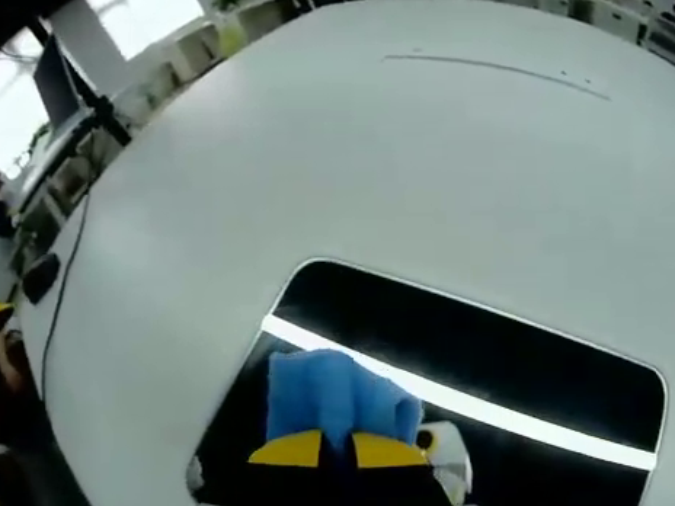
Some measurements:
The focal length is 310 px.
**Question:** What's the depth to the surface at (435,403), in cm? Number only.
**Answer:** 12

**Question:** Which one is closer up, the surface at (450,76) or the surface at (169,436)?
**Answer:** surface at (169,436)

**Question:** Estimate the distance between the camera and the surface at (297,188). Report lengths in cm. Number only.
**Answer:** 23

**Question:** What's farther from the viewpoint: the surface at (508,211) or the surface at (243,260)?
**Answer:** surface at (243,260)

**Question:** What depth does the camera see the surface at (188,182) at, in cm? Number only.
**Answer:** 29

**Question:** What is the distance between the surface at (508,211) and the surface at (169,436), measured point to point, in cm? Number only.
**Answer:** 25

